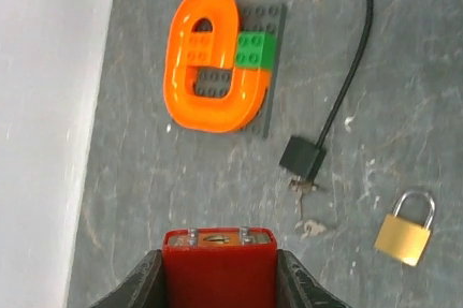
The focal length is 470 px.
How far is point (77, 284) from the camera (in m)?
0.677
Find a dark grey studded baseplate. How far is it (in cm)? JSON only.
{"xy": [262, 17], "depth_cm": 44.4}
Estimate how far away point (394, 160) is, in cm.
37.9
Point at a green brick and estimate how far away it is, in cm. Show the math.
Position in the image: (256, 44)
Edge pixels: (237, 48), (275, 52)
Apparent size = √((275 − 237)² + (52 − 48)²) = 38 px
Physical size ≈ 3.6 cm
Depth = focal length × physical size ÷ apparent size = 470 × 3.6 ÷ 38 = 44.5 cm
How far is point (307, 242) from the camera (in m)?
0.432
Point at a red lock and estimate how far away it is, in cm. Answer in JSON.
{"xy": [218, 259], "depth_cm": 13.0}
